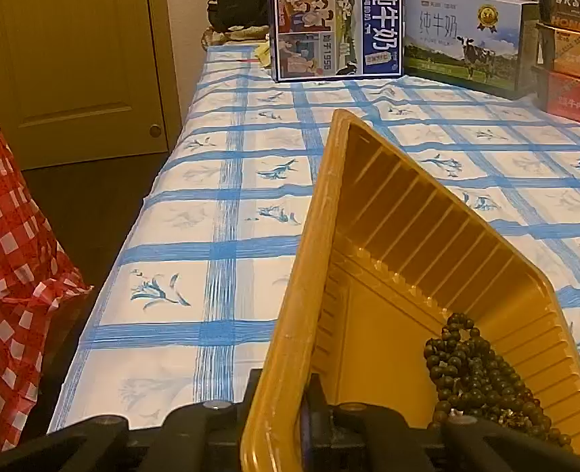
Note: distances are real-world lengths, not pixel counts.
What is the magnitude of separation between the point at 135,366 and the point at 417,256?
8.45 inches

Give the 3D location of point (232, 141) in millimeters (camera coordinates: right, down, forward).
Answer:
(-84, -139, 726)

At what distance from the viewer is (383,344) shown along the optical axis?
0.913 feet

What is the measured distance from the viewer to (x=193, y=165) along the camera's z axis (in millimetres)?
655

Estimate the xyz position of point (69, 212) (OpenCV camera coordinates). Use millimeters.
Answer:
(-795, -89, 1699)

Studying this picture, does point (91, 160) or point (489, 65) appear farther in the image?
point (91, 160)

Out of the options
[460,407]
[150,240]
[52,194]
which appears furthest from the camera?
[52,194]

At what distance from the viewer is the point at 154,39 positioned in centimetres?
182.5

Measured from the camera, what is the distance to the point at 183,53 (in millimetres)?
1867

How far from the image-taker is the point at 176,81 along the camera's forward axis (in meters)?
1.929

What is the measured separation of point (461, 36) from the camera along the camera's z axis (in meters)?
0.961

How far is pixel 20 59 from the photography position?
1799 mm

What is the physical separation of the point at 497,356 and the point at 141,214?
0.399 meters

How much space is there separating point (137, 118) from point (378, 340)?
1.921 m

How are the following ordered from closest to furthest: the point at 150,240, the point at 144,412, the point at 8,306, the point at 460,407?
the point at 460,407
the point at 144,412
the point at 150,240
the point at 8,306

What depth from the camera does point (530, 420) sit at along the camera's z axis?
24.7 centimetres

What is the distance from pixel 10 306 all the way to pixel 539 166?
2.687 ft

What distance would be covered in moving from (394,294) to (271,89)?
750 millimetres

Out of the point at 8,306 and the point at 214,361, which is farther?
the point at 8,306

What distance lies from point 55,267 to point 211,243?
548mm

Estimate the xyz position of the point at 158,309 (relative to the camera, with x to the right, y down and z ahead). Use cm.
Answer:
(-10.7, 5.9, 39.7)

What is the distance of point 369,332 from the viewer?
0.903 ft

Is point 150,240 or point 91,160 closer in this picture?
point 150,240
